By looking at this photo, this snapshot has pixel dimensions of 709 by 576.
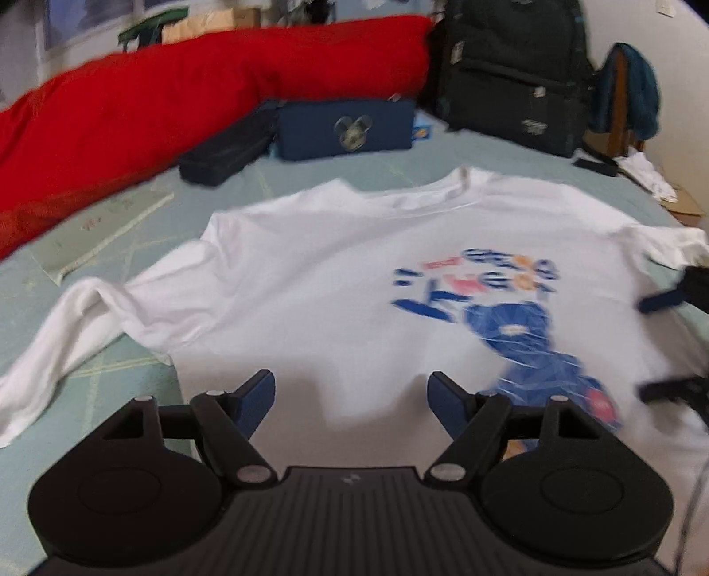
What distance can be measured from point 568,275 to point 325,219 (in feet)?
0.710

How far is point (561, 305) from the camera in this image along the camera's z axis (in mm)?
211

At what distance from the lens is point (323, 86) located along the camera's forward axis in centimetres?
48.7

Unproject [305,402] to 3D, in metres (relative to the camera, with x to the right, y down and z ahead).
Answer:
(-0.024, 0.053, 0.163)

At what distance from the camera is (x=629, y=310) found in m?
0.207

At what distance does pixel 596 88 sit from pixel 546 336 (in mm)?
1247

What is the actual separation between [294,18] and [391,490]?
2.001m

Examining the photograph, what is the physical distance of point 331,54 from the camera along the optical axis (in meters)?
0.481

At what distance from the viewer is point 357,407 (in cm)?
16.1

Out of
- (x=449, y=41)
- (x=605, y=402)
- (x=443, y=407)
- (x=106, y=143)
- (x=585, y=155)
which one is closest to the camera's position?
(x=443, y=407)

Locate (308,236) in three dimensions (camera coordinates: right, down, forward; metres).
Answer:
(-0.035, -0.051, 0.266)

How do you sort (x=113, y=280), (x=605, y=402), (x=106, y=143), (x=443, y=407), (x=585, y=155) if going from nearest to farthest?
1. (x=443, y=407)
2. (x=605, y=402)
3. (x=113, y=280)
4. (x=106, y=143)
5. (x=585, y=155)

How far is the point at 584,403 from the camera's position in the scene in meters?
0.157

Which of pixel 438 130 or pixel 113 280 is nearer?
pixel 113 280

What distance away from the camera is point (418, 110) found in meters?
0.607

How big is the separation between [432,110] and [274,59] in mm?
334

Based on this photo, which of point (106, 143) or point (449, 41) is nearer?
point (106, 143)

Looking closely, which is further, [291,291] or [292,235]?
[292,235]

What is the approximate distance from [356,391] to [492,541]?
13.0 centimetres

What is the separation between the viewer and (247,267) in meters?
0.238

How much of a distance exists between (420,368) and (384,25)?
792 millimetres

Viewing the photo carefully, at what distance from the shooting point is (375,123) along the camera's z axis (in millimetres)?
407

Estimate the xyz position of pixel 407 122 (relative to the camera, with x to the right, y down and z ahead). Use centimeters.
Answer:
(8.1, -25.3, 42.2)
